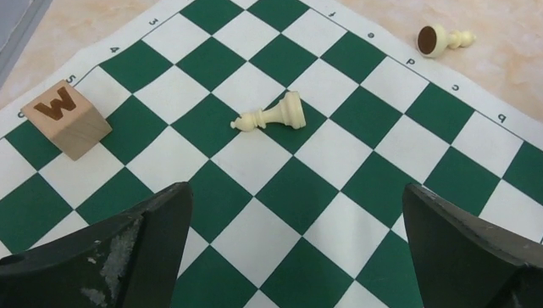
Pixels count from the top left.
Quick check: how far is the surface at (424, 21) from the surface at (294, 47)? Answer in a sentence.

The vector from the surface at (424, 21) to the surface at (294, 47) has a length of 0.110m.

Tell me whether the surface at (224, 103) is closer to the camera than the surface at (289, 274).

no

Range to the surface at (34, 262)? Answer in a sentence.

The distance between the camera and the surface at (34, 262) comes out to 0.072m.

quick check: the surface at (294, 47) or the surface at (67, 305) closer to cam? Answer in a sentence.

Of the surface at (294, 47) and the surface at (67, 305), the shallower in depth is the surface at (67, 305).

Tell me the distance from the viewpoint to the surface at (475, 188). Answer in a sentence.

The distance between the camera and the surface at (475, 188) comes out to 0.221m.

